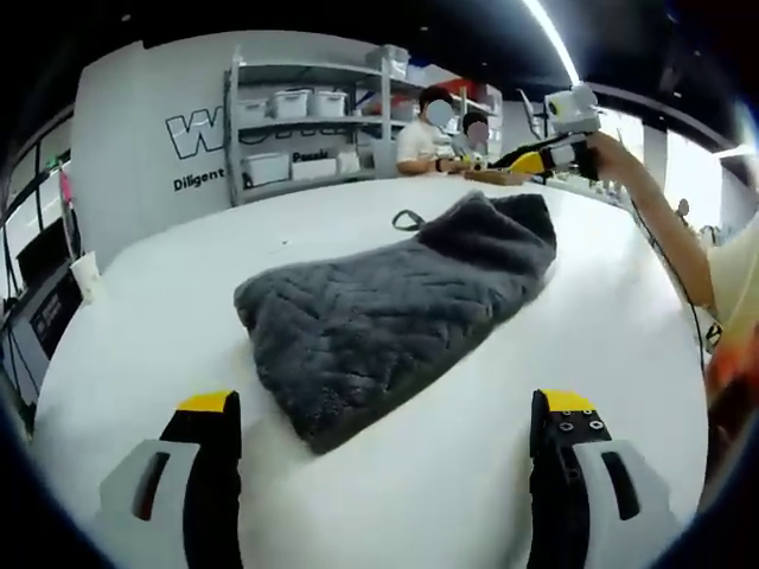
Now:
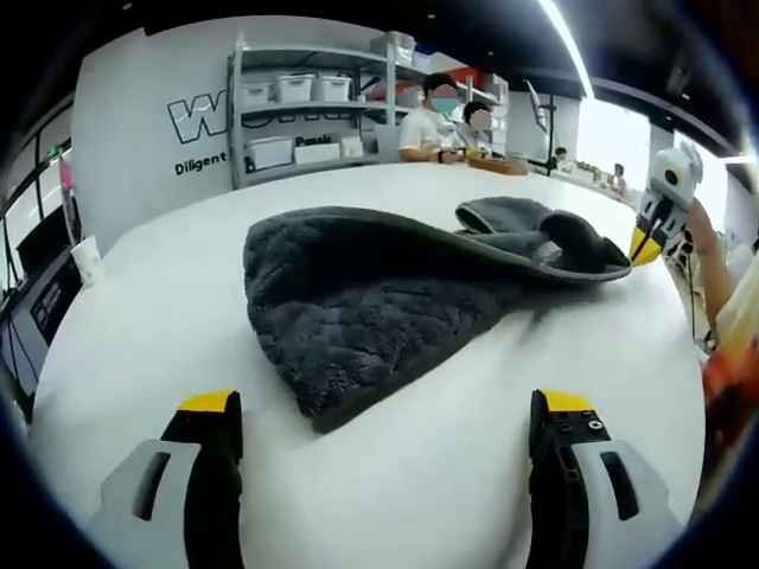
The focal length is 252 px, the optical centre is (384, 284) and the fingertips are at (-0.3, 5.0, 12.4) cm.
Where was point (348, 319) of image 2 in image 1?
[338, 345]
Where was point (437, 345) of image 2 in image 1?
[429, 361]
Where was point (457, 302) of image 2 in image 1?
[445, 318]
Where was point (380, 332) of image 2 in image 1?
[370, 354]
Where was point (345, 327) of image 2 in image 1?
[336, 353]
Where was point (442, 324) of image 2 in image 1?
[433, 339]
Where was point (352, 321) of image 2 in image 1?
[343, 347]
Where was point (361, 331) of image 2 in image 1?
[351, 355]
